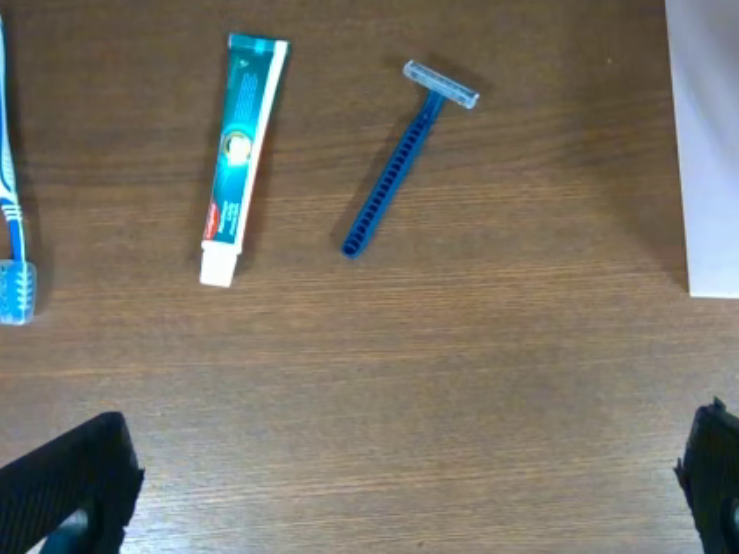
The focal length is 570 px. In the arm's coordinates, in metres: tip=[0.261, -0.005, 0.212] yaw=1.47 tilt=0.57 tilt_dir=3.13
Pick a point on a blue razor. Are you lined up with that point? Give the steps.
Blue razor: pixel (442, 88)
Where the gripper would land: (434, 347)
Gap right in the picture ≈ 0.004 m
Gap up in the picture ≈ 0.143 m
Picture right, in the arm's axes = (cos(yaw), sin(yaw)) = (cos(1.47), sin(1.47)) = (0.101, 0.995)
Picture up, in the arm's axes = (-sin(yaw), cos(yaw)) = (-0.995, 0.101)
Move = gap right × picture right + gap up × picture up = 0.004 × (0.101, 0.995) + 0.143 × (-0.995, 0.101) = (-0.142, 0.018) m
Target = tip + move = (0.261, -0.005) + (-0.142, 0.018) = (0.119, 0.013) m
Length of the move = √((-0.142)² + 0.018²) = 0.143 m
Lined up (within 0.02 m)? 0.143 ≥ 0.02, so no
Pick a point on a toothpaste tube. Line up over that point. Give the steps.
Toothpaste tube: pixel (260, 55)
Where the gripper would land: (434, 347)
Gap right in the picture ≈ -0.101 m
Gap up in the picture ≈ 0.166 m
Picture right, in the arm's axes = (cos(yaw), sin(yaw)) = (cos(1.47), sin(1.47)) = (0.101, 0.995)
Picture up, in the arm's axes = (-sin(yaw), cos(yaw)) = (-0.995, 0.101)
Move = gap right × picture right + gap up × picture up = -0.101 × (0.101, 0.995) + 0.166 × (-0.995, 0.101) = (-0.175, -0.084) m
Target = tip + move = (0.261, -0.005) + (-0.175, -0.084) = (0.086, -0.089) m
Length of the move = √((-0.175)² + (-0.084)²) = 0.194 m
Lined up to begin with (within 0.02 m)? 0.194 ≥ 0.02, so no
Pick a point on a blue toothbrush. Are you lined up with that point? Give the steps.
Blue toothbrush: pixel (11, 274)
Where the gripper would land: (434, 347)
Gap right in the picture ≈ -0.238 m
Gap up in the picture ≈ 0.038 m
Picture right, in the arm's axes = (cos(yaw), sin(yaw)) = (cos(1.47), sin(1.47)) = (0.101, 0.995)
Picture up, in the arm's axes = (-sin(yaw), cos(yaw)) = (-0.995, 0.101)
Move = gap right × picture right + gap up × picture up = -0.238 × (0.101, 0.995) + 0.038 × (-0.995, 0.101) = (-0.062, -0.233) m
Target = tip + move = (0.261, -0.005) + (-0.062, -0.233) = (0.199, -0.238) m
Length of the move = √((-0.062)² + (-0.233)²) = 0.241 m
Lined up (within 0.02 m)? 0.241 ≥ 0.02, so no
